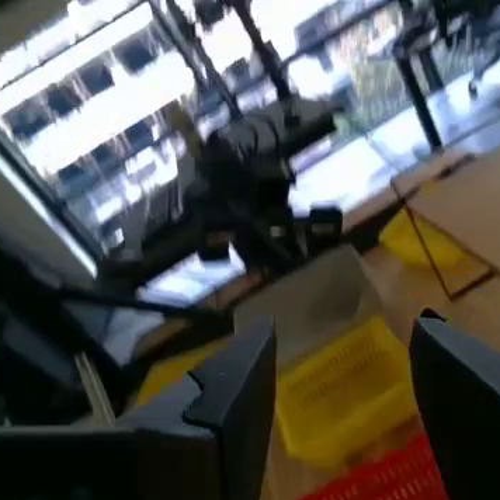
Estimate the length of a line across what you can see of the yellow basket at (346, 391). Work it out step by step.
Actual size ≈ 12.1 cm
Edge pixels: (315, 353), (374, 440)
Size in pixels = √((374 − 315)² + (440 − 353)²) = 105 px
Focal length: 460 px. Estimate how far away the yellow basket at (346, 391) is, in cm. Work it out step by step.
Distance = focal length × actual size / size in pixels = 460 × 12.1 / 105 = 53.0 cm
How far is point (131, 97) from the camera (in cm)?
333.9
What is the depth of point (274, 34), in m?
3.309
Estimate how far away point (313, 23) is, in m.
3.318
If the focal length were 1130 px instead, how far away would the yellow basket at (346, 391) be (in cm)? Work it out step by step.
Distance = focal length × actual size / size in pixels = 1130 × 12.1 / 105 = 130.2 cm
